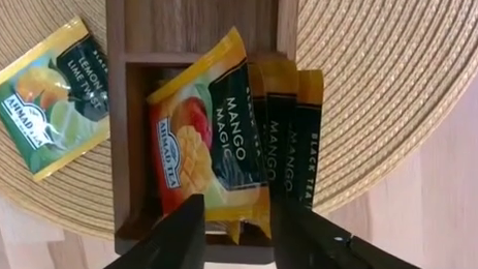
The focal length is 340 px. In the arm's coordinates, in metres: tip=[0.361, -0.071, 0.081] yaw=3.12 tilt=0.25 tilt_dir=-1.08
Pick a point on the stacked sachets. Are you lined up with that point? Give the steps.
Stacked sachets: pixel (234, 137)
Spot straight below the gripper: (245, 202)
Error right in the picture: about -0.003 m
Error up in the picture: about 0.023 m
Picture right, in the arm's axes = (cos(yaw), sin(yaw)) = (cos(3.12), sin(3.12)) = (-1.000, 0.022)
Picture up, in the arm's axes = (-sin(yaw), cos(yaw)) = (-0.022, -1.000)
Move = error right * picture right + error up * picture up = -0.003 * (-1.000, 0.022) + 0.023 * (-0.022, -1.000) = (0.002, -0.023) m
Goal = tip + move = (0.361, -0.071) + (0.002, -0.023) = (0.363, -0.094) m
Distance to move = sqrt(0.002^2 + (-0.023)^2) = 0.023 m
Lined up (within 0.02 m)? 0.023 >= 0.02, so no
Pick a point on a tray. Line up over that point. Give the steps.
Tray: pixel (119, 157)
Spot straight below the gripper: (245, 202)
Error right in the picture: about -0.053 m
Error up in the picture: about 0.012 m
Picture right, in the arm's axes = (cos(yaw), sin(yaw)) = (cos(3.12), sin(3.12)) = (-1.000, 0.022)
Picture up, in the arm's axes = (-sin(yaw), cos(yaw)) = (-0.022, -1.000)
Move = error right * picture right + error up * picture up = -0.053 * (-1.000, 0.022) + 0.012 * (-0.022, -1.000) = (0.053, -0.013) m
Goal = tip + move = (0.361, -0.071) + (0.053, -0.013) = (0.414, -0.084) m
Distance to move = sqrt(0.053^2 + (-0.013)^2) = 0.055 m
Lined up before the move (within 0.02 m)? 0.055 >= 0.02, so no
